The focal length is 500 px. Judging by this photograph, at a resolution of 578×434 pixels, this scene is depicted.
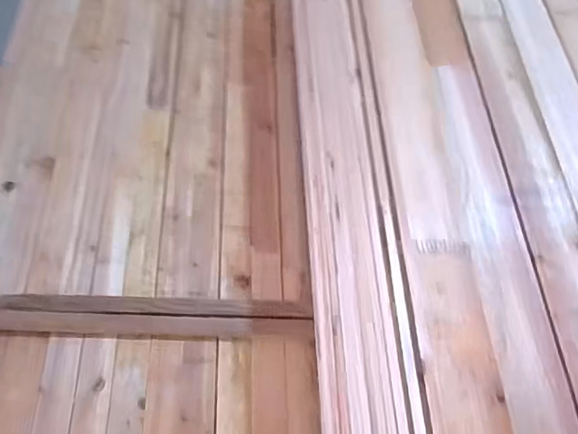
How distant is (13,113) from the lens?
86.8cm

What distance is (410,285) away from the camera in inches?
16.35

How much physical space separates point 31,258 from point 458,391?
0.66 m

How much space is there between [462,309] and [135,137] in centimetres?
67.2

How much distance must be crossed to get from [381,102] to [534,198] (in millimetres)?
161

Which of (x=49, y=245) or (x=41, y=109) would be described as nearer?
(x=49, y=245)

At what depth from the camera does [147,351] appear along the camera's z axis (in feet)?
2.36

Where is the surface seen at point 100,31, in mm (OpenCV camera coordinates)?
(-391, -381, 983)

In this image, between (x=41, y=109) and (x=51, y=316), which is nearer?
(x=51, y=316)

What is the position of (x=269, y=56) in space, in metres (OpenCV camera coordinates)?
(-0.045, -0.327, 1.017)

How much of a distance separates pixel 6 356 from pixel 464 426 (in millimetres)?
621

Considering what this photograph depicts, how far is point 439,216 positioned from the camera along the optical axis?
1.433 feet

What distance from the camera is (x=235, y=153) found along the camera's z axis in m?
0.91

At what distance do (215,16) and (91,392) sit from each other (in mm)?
782

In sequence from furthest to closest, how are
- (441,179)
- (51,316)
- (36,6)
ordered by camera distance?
(36,6) > (51,316) > (441,179)

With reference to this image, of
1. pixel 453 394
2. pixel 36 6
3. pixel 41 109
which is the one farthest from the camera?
pixel 36 6

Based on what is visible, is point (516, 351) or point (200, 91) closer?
point (516, 351)

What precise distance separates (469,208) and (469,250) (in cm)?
4.3

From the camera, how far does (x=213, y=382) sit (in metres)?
0.72

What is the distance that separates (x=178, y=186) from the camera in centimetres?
85.7

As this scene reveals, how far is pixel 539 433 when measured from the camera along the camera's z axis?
37.0 centimetres

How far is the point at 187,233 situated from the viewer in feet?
2.69

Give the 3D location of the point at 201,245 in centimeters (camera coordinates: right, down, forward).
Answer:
(-14.9, 4.8, 81.4)
